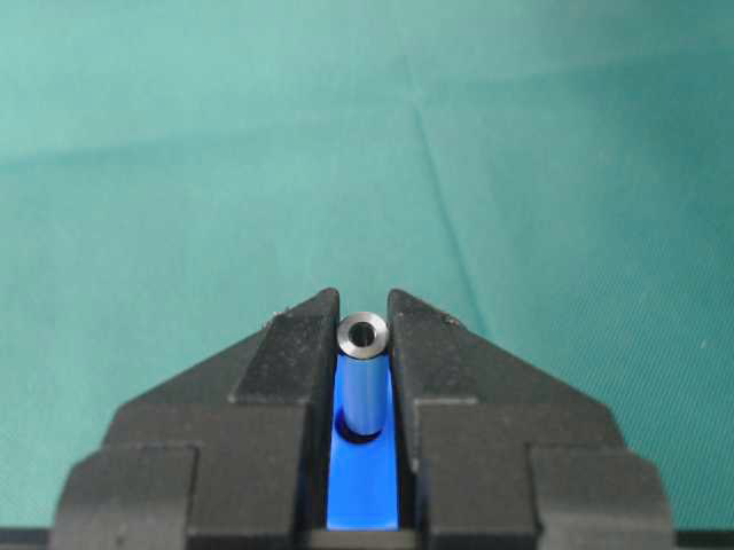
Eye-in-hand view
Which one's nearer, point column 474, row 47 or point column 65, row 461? Point column 65, row 461 is closer.
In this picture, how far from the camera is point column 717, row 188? I'd estimate 11.9 inches.
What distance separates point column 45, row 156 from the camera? I'd estimate 12.2 inches.
